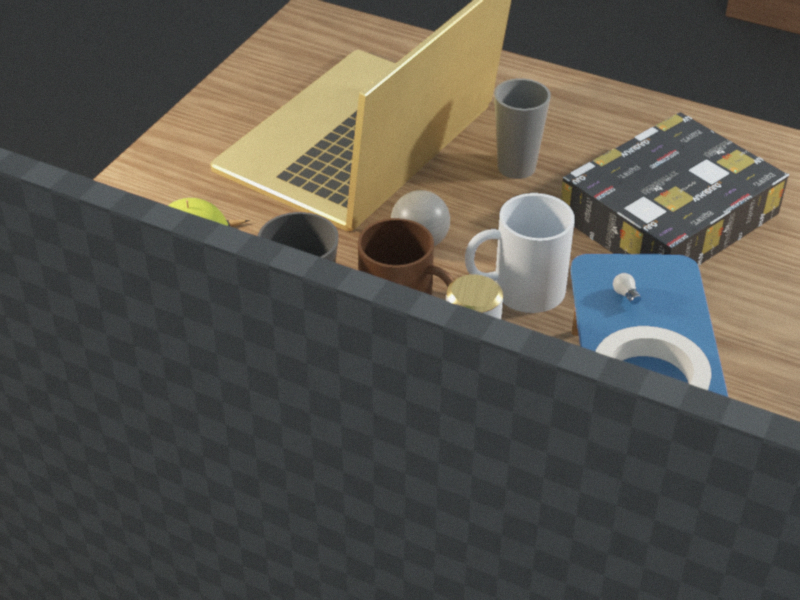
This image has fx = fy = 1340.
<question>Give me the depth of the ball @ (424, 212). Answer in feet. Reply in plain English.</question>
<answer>It's roughly 4.8 feet from the lens.</answer>
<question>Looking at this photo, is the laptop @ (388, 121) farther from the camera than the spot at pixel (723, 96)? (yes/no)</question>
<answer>No</answer>
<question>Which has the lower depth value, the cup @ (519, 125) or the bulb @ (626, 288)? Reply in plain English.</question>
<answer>Looks like the bulb.</answer>
